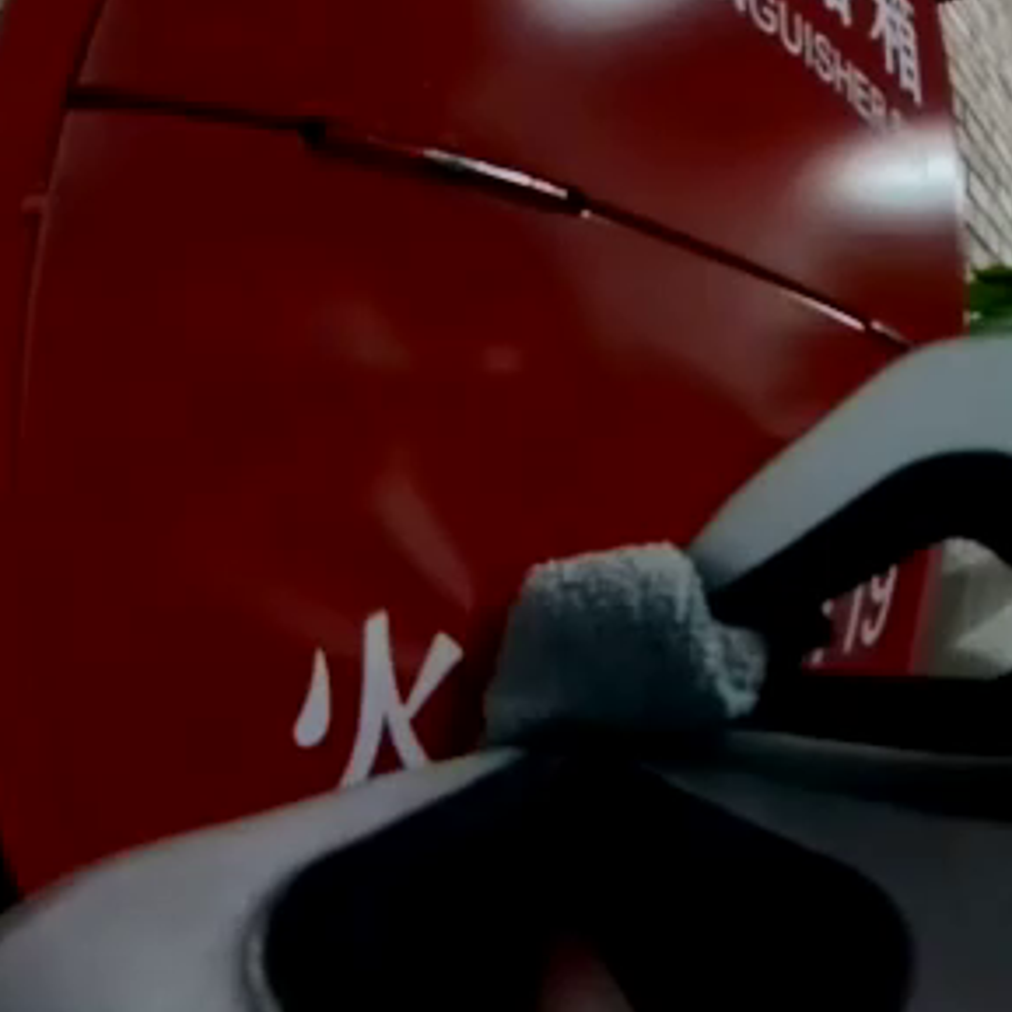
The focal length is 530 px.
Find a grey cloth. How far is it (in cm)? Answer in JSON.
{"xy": [618, 639], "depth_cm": 8.4}
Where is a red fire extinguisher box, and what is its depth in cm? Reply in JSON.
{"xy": [456, 155], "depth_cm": 8.4}
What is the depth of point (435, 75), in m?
0.078
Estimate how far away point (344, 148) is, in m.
0.074
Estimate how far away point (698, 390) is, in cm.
12.1
